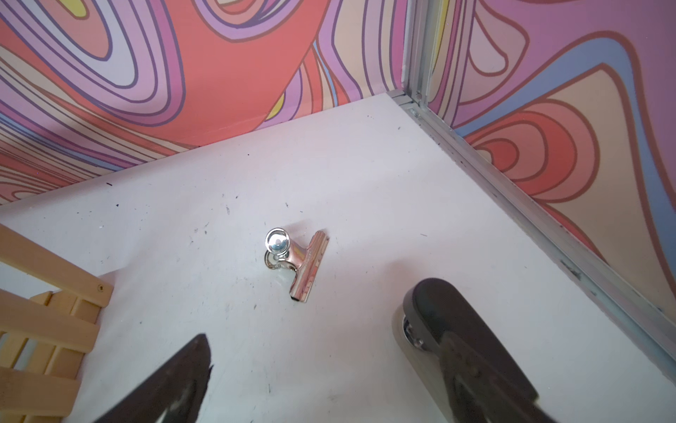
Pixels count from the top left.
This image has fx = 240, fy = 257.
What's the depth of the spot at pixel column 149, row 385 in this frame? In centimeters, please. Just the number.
6.6
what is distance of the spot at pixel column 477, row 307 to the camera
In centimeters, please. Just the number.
18.1
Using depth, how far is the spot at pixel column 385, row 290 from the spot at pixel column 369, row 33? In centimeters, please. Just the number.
37.2
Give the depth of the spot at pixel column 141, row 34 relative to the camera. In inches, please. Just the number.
12.8
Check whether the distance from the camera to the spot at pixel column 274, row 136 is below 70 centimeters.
yes
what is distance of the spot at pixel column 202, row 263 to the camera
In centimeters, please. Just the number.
24.4
